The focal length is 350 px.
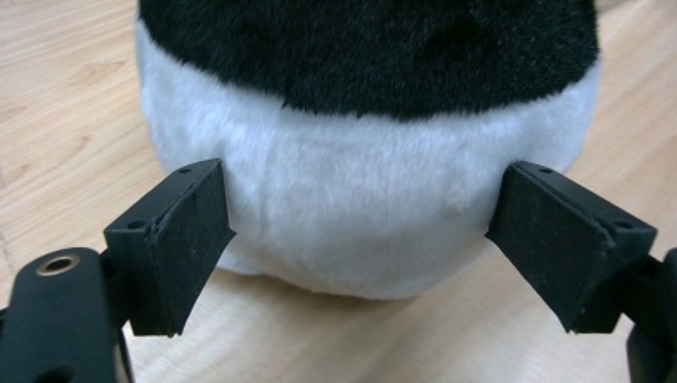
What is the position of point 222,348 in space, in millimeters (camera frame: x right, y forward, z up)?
(-45, 132, -60)

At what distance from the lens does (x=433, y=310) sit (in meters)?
0.14

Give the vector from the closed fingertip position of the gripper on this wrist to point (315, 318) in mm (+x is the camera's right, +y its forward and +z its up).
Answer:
(-14, 30, -55)

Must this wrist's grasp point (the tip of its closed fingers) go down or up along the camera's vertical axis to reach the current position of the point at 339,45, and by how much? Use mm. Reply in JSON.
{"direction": "up", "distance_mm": 37}

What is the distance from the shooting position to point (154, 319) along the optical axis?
7.2cm

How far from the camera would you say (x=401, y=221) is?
0.09 m

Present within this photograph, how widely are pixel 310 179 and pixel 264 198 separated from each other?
1.6cm

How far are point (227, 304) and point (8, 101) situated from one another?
8.62 inches

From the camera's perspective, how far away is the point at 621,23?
0.26 metres

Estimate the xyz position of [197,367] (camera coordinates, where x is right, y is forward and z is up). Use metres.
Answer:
(-0.053, 0.129, -0.066)

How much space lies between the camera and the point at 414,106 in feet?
0.29

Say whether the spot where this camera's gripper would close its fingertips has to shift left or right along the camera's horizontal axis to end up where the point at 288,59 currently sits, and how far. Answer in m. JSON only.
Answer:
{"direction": "left", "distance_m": 0.020}

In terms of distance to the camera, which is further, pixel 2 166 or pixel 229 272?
pixel 2 166

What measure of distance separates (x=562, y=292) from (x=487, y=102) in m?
0.05

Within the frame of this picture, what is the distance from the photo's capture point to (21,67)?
0.818 feet

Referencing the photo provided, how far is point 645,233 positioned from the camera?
0.07 m

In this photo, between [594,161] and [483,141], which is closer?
[483,141]

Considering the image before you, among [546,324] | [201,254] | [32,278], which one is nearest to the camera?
[32,278]

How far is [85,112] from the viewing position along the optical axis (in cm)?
21.8

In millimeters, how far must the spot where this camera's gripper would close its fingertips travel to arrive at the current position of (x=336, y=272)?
32

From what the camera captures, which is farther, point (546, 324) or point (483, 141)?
point (546, 324)

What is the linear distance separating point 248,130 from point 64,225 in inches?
5.30

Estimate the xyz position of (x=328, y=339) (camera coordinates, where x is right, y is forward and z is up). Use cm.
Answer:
(-0.4, 13.3, -5.7)

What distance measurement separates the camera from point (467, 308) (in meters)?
0.14

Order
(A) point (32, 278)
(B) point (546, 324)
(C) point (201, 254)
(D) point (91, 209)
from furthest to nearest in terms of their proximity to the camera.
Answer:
(D) point (91, 209), (B) point (546, 324), (C) point (201, 254), (A) point (32, 278)

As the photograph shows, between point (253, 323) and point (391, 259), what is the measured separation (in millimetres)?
69

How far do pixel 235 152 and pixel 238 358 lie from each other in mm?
81
